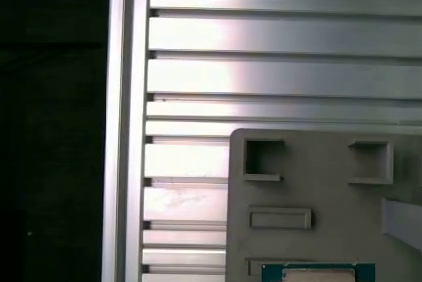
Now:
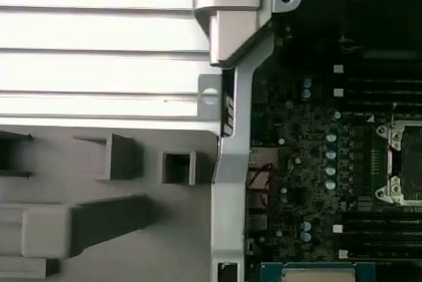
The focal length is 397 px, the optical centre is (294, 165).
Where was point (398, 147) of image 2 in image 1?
out of view
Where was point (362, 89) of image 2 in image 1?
out of view
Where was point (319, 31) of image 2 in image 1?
out of view
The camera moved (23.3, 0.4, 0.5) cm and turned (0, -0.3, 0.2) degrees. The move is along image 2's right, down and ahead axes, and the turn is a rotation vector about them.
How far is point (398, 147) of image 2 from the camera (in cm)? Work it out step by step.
Same point in image 1: out of view, so can't triangulate
Estimated depth ≈ 34.8 cm
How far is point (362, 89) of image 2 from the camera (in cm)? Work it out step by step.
Same point in image 1: out of view, so can't triangulate
Estimated depth ≈ 34.8 cm
